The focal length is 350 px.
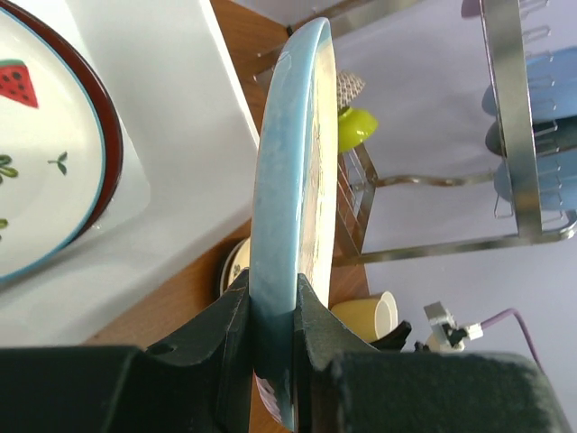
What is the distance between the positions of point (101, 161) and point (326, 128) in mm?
190

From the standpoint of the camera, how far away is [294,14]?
67.3 cm

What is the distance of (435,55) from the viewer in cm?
74.7

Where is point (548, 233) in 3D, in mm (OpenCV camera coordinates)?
(373, 20, 509)

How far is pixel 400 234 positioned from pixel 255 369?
2.624 ft

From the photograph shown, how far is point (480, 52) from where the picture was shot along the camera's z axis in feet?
2.309

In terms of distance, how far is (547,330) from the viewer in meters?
0.732

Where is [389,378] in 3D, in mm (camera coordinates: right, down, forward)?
(9, 14, 31)

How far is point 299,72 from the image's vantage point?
0.113m

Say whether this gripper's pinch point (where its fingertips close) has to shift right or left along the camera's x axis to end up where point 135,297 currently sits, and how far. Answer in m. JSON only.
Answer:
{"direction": "left", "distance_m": 0.083}

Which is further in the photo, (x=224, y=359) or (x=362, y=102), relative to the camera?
(x=362, y=102)

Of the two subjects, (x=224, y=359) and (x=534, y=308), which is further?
(x=534, y=308)

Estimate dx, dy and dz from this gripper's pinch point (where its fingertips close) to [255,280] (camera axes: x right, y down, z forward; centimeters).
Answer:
(-0.3, -0.6, -4.4)

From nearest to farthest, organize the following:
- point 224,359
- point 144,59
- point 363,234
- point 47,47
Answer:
point 224,359
point 47,47
point 144,59
point 363,234

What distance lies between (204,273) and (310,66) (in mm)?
381

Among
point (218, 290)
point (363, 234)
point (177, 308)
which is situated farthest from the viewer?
point (363, 234)

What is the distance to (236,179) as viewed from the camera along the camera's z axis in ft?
1.022

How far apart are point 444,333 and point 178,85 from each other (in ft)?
1.288

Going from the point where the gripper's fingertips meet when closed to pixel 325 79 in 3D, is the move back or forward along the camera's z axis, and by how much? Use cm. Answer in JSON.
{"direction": "forward", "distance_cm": 8.1}

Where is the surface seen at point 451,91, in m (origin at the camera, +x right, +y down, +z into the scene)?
(0.336, -0.274, 0.747)

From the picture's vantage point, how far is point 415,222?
32.99 inches

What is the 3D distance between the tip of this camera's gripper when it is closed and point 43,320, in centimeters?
13.4

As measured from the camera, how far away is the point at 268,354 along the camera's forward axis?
10.4 cm

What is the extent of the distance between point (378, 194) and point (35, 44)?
734 mm

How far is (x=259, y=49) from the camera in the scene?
61.1cm

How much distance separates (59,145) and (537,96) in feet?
1.766
